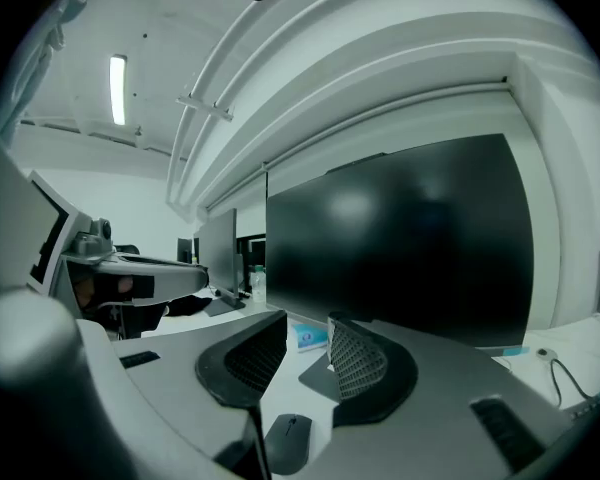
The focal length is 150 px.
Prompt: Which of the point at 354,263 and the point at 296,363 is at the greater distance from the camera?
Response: the point at 296,363

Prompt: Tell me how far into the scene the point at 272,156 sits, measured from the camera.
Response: 112.0 centimeters

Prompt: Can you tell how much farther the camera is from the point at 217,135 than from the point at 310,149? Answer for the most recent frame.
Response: 37.8 centimeters

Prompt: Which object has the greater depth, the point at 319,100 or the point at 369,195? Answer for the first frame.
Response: the point at 319,100

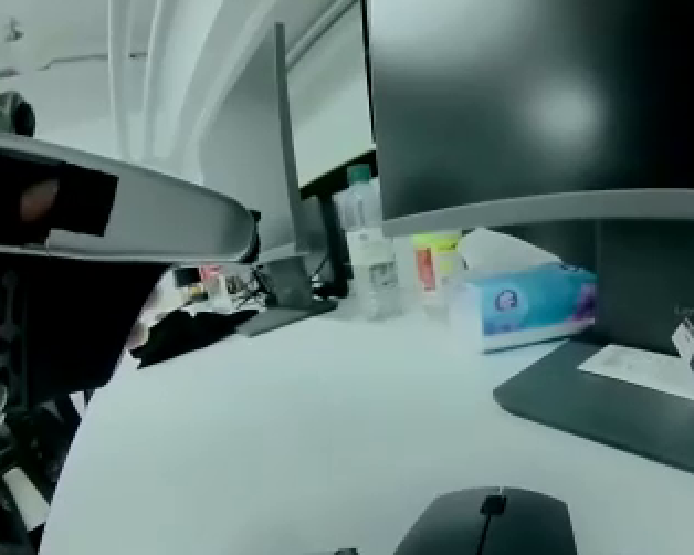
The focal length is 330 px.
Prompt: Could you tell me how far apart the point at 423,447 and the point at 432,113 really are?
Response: 25.0 centimeters

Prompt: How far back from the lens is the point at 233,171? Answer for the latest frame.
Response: 68.9 centimeters

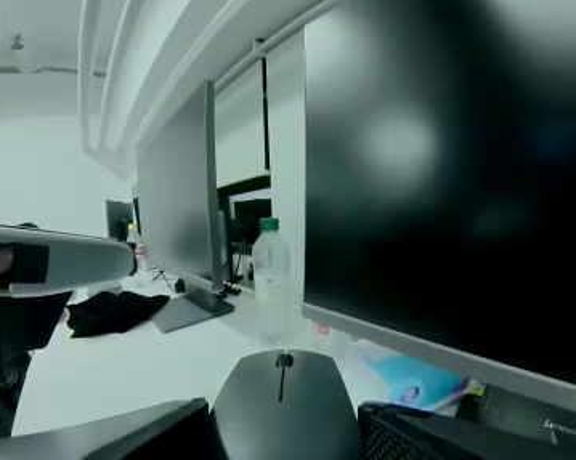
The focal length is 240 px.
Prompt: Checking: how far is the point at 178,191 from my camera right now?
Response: 42.7 centimeters

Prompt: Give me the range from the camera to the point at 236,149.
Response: 121.8 centimeters

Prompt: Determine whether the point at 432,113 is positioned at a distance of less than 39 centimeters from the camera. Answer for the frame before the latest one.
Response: yes

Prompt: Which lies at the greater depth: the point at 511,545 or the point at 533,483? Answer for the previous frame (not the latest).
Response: the point at 533,483

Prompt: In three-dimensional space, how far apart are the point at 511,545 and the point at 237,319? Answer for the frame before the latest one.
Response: 73.0 centimeters

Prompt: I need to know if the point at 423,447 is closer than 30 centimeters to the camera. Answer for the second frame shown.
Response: yes

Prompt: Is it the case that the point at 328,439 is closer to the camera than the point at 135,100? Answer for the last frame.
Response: yes

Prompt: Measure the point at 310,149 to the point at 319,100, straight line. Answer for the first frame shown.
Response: 32.9 centimeters

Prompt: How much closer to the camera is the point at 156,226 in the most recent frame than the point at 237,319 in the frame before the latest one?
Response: 16.5 centimeters

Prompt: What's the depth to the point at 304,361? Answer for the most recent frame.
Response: 9.8 centimeters

